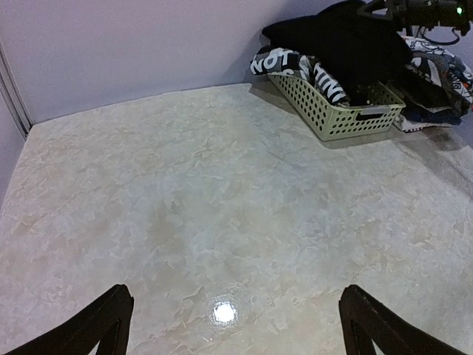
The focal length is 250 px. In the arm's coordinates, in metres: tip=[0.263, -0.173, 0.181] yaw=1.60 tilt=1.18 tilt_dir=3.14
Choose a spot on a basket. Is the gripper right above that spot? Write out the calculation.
Basket: pixel (332, 122)
Going straight down, the gripper lands at: (222, 340)
Error right in the image ≈ 0.180 m
Error up in the image ≈ 0.319 m
Image right, in the arm's axes = (cos(yaw), sin(yaw)) = (cos(1.60), sin(1.60)) = (-0.029, 1.000)
Image up, in the arm's axes = (-sin(yaw), cos(yaw)) = (-1.000, -0.029)
Move = error right × image right + error up × image up = 0.180 × (-0.029, 1.000) + 0.319 × (-1.000, -0.029) = (-0.324, 0.171) m
Target = tip + move = (0.263, -0.173) + (-0.324, 0.171) = (-0.061, -0.002) m
Length of the move = √((-0.324)² + 0.171²) = 0.366 m
Lined up (within 0.02 m)? 0.366 ≥ 0.02, so no
